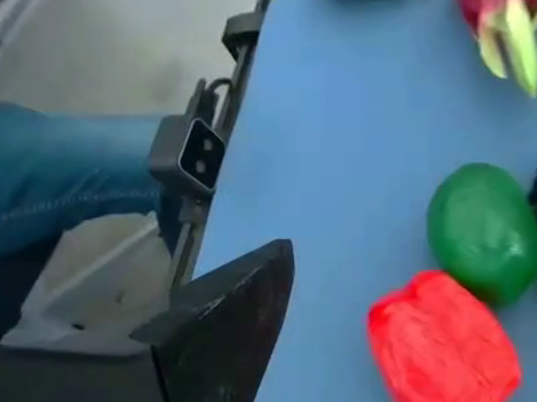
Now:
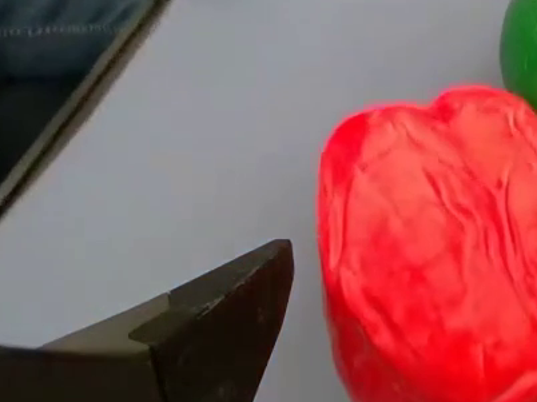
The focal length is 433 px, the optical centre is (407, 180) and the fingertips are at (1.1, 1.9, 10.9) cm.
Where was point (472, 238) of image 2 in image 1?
[447, 354]
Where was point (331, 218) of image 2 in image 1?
[386, 363]
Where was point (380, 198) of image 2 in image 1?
[405, 349]
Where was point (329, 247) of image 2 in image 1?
[390, 378]
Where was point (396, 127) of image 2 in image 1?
[402, 312]
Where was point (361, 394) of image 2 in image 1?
out of view
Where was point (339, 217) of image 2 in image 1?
[390, 361]
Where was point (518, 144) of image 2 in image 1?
[454, 304]
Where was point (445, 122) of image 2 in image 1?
[419, 300]
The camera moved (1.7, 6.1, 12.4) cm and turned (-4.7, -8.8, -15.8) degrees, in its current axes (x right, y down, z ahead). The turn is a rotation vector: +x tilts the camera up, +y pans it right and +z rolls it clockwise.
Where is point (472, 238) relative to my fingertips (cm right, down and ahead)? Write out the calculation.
Match in image 1: (447, 354)
Lens distortion: small
Without the rotation = (447, 354) rotated by (4.7, 8.8, 15.8) degrees = (468, 330)
Shift in y = 330 − 238 = 92 px
Pixels from centre = 330 − 180 = 150 px
Depth = (focal length × move down − pixels from centre × move ahead) ÷ shift = (433 × 6.1 − 150 × 12.4) ÷ 92 = (2641.3 − 1860) ÷ 92 = 781.3 ÷ 92 = 8.5 cm
Right of the camera = (x − centre x) × depth ÷ focal length = (472 − 407) × 8.5 ÷ 433 = 1.3 cm
Down from the camera = (y − centre y) × depth ÷ focal length = (238 − 180) × 8.5 ÷ 433 = 1.1 cm
From the fingertips = (right, down, depth) − fingertips = (1.3, 1.1, 8.5) − (1.1, 1.9, 10.9) = (0.2, -0.8, -2.4) cm
Is that point where the fingertips would close? maybe
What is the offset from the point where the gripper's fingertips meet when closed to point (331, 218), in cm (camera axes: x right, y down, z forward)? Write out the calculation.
Match in image 1: (386, 363)
Lens distortion: small
Without the rotation = (386, 363) rotated by (4.7, 8.8, 15.8) degrees = (409, 319)
Shift in y = 319 − 218 = 101 px
Pixels from centre = 319 − 180 = 139 px
Depth = (focal length × move down − pixels from centre × move ahead) ÷ shift = (433 × 6.1 − 139 × 12.4) ÷ 101 = (2641.3 − 1723.6) ÷ 101 = 917.7 ÷ 101 = 9.1 cm
Right of the camera = (x − centre x) × depth ÷ focal length = (331 − 407) × 9.1 ÷ 433 = -1.6 cm
Down from the camera = (y − centre y) × depth ÷ focal length = (218 − 180) × 9.1 ÷ 433 = 0.8 cm
From the fingertips = (right, down, depth) − fingertips = (-1.6, 0.8, 9.1) − (1.1, 1.9, 10.9) = (-2.7, -1.1, -1.8) cm
Is that point where the fingertips would close? maybe
